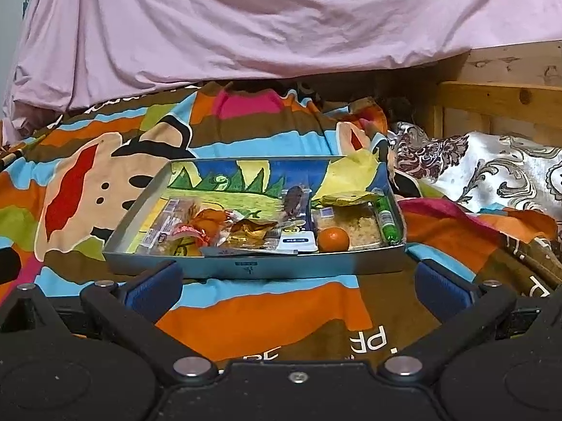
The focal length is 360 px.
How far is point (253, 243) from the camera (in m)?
0.395
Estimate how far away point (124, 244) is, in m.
0.430
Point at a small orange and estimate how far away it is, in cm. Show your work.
Pixel: (333, 240)
Opposite edges: (317, 239), (349, 239)
Size in the image = 349 - 317 = 32 px
True size ~ 3.3 cm
Depth = focal length * true size / size in the image = 360 * 3.3 / 32 = 37.1 cm
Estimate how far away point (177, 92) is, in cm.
73.4
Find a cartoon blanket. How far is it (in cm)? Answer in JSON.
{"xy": [102, 181], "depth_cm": 55.0}
